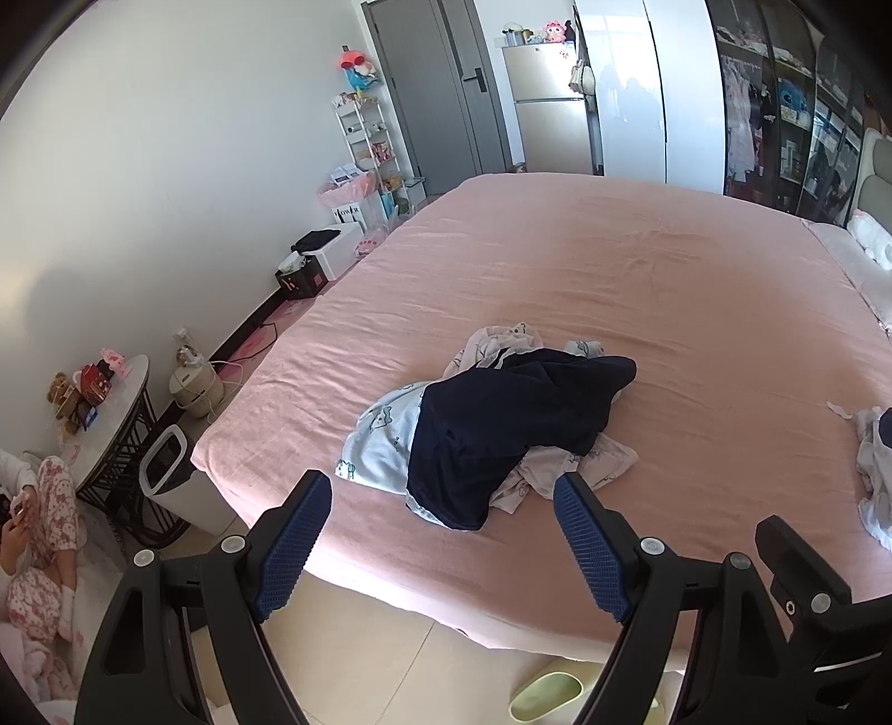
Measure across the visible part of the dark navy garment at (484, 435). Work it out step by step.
Real span ≈ 25.8 cm
Endpoints: (407, 489), (598, 357)
Span in the image = sqrt((598 - 407)^2 + (489 - 357)^2) = 232 px
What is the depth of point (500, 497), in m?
0.34
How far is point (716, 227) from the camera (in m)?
0.68
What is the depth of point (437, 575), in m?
0.31
